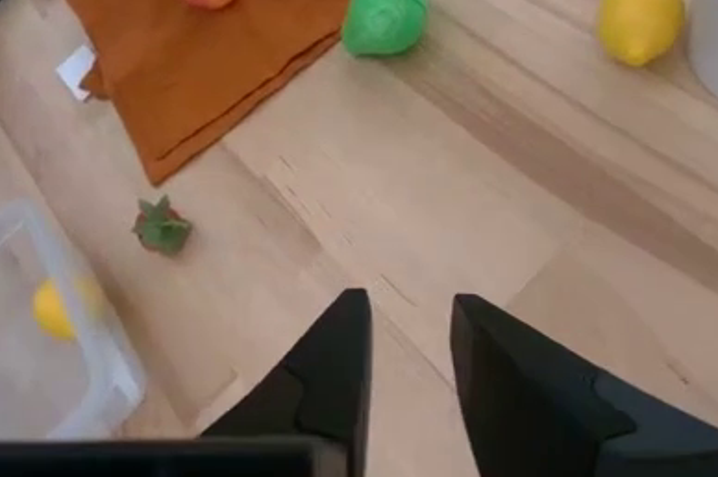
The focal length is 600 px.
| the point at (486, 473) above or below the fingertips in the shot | below |
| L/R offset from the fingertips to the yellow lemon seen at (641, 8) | right by 14 centimeters |
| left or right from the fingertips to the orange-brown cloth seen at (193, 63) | left |
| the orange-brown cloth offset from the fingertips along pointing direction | 38 centimeters |
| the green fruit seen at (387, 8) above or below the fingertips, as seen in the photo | above |
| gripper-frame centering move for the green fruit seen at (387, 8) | right by 2 centimeters, up by 5 centimeters |
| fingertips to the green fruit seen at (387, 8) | 29 centimeters |
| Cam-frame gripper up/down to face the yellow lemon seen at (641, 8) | up |
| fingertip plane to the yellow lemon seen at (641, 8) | 23 centimeters |
